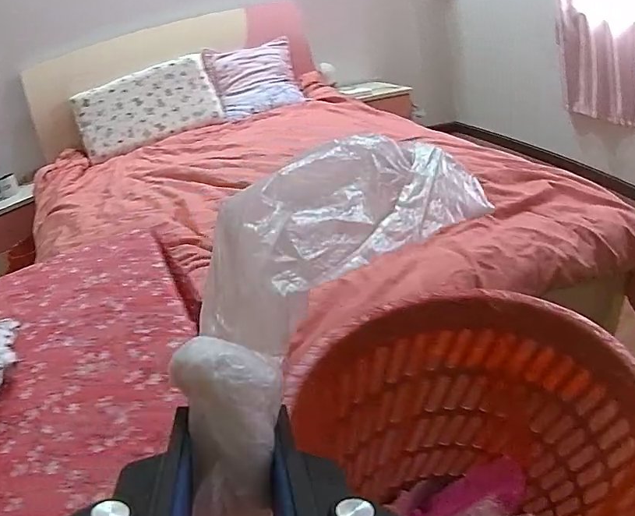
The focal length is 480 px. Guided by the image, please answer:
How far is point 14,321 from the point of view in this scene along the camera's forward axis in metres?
0.404

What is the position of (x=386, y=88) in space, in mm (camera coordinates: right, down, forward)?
(414, -954, 2582)

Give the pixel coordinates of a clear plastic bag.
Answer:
(234,411)

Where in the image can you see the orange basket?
(616, 358)

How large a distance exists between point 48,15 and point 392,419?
8.002ft

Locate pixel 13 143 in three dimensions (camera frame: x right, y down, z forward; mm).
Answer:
(-1512, -633, 2044)

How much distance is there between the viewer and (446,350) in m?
0.402

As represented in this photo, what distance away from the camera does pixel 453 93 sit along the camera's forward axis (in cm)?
316.1

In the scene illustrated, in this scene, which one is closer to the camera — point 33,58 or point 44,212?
point 44,212

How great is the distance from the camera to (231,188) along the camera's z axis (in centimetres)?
145.9

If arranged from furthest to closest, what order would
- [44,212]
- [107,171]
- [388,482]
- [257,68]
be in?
[257,68]
[107,171]
[44,212]
[388,482]

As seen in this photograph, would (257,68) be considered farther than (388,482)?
Yes

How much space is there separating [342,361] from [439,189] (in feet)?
0.833

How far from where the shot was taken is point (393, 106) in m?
2.534

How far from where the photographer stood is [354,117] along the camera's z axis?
6.419 ft

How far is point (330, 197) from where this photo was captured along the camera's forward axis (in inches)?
5.15

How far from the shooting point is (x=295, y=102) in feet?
7.513

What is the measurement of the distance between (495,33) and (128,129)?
87.54 inches

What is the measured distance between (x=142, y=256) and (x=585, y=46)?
8.189 feet
